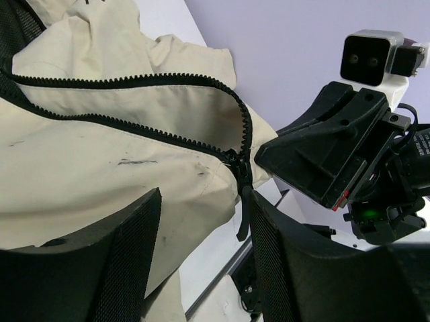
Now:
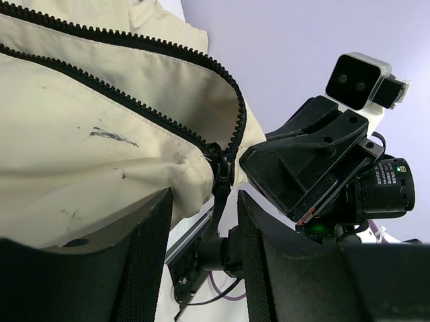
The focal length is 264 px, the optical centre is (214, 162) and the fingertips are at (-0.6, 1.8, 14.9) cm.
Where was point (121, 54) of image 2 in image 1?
[138, 93]
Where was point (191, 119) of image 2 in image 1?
[210, 133]
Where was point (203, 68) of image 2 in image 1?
[206, 87]
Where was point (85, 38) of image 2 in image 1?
[108, 89]
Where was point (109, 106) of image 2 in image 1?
[133, 140]
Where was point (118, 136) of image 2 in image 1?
[142, 162]
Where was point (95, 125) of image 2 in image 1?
[122, 158]
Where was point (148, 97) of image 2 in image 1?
[168, 123]
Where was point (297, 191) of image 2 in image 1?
[326, 178]
